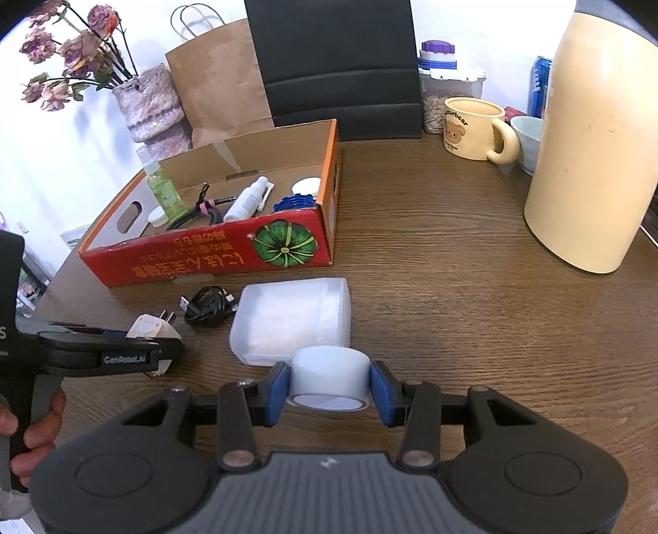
Find the distance between the point at <357, 345> and the camera. Round it. Spell it out.
Answer: twenty-four centimetres
What's the straight distance from the point at <137, 258> over to the point at <563, 186>? Round it. Spell it out.
Answer: forty-four centimetres
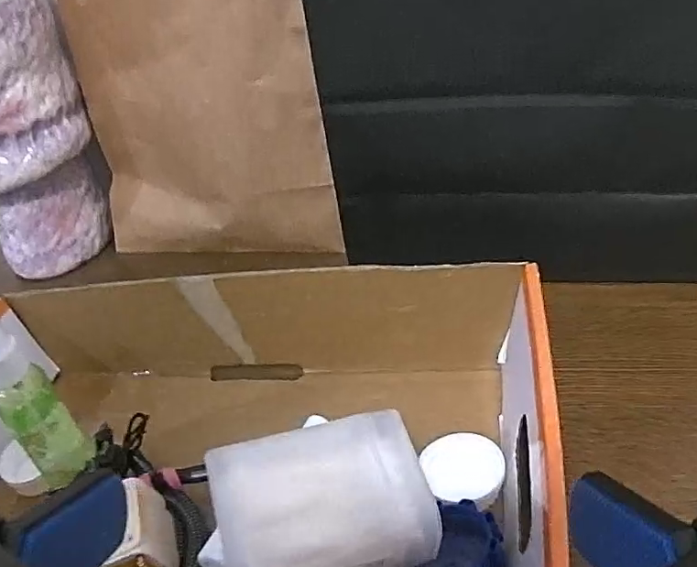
Find the distance between the point at <649, 430> and the camera. Round it. Spell it out.
Answer: thirty-two centimetres
What's the straight distance from the point at <614, 105> over to the point at <513, 43>? Round it. Spell it out.
Answer: seven centimetres
